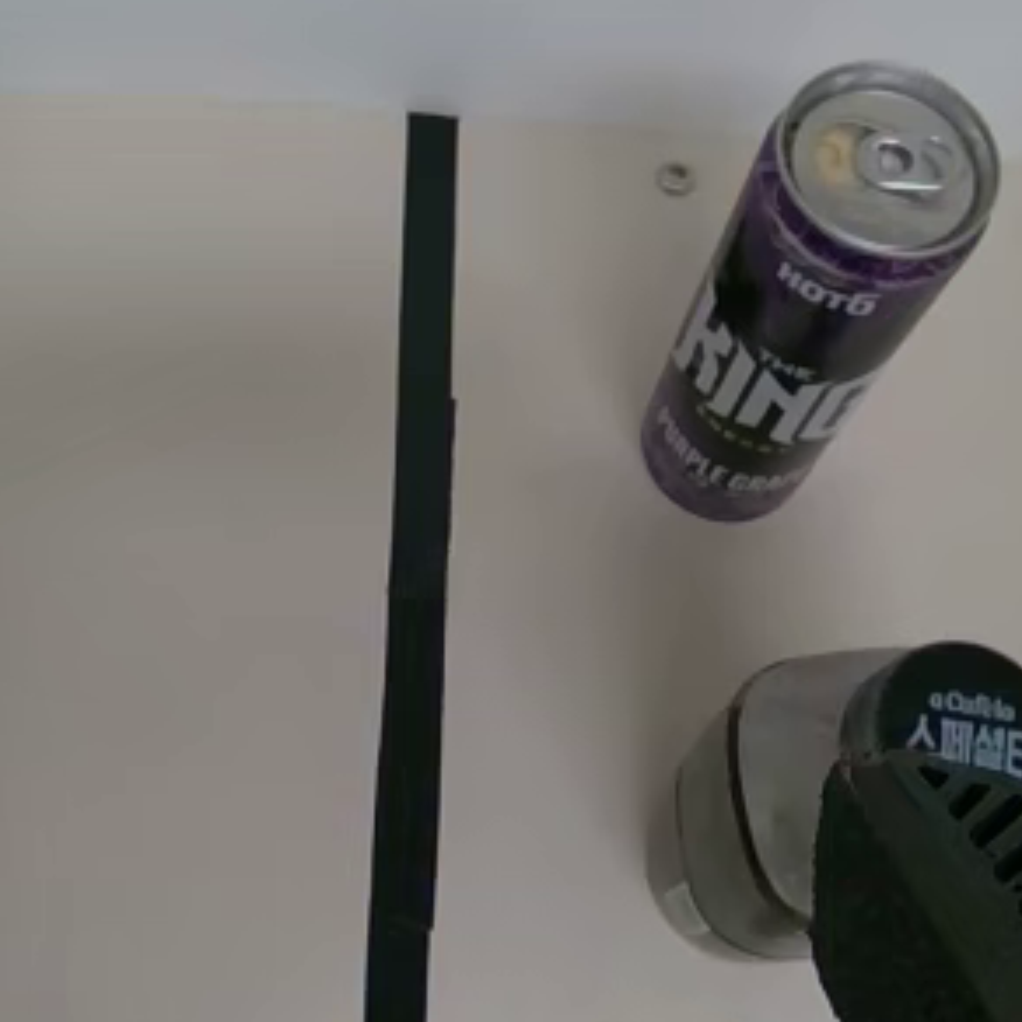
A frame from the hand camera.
Test: the can at (869, 194) width greater than 3 cm? Format: JSON
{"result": true}

Camera distance of the can at (869, 194) (centimeters)? Format: JSON
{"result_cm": 32.2}

